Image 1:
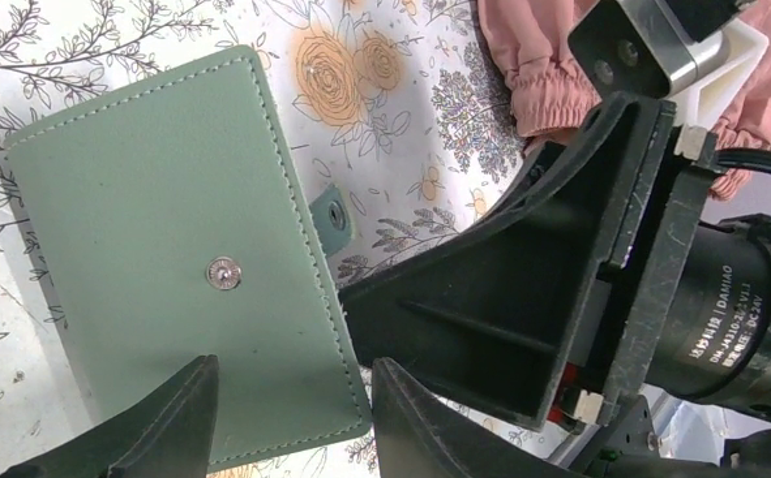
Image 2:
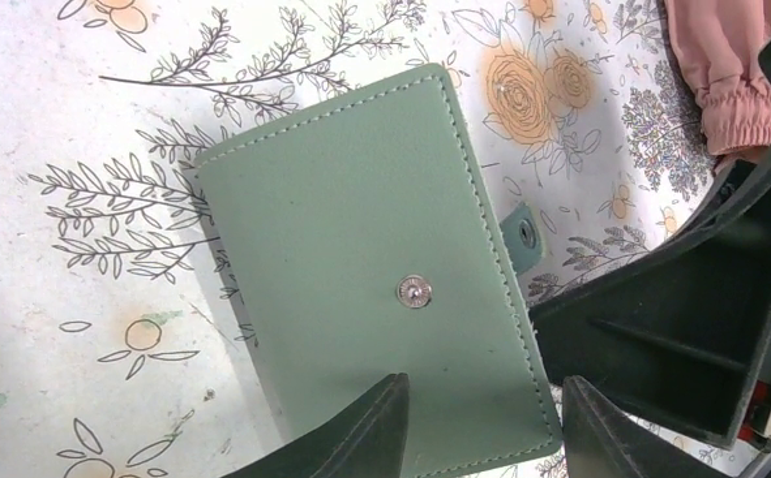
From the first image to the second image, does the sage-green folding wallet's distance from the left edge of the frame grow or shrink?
grow
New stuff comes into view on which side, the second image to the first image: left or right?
right
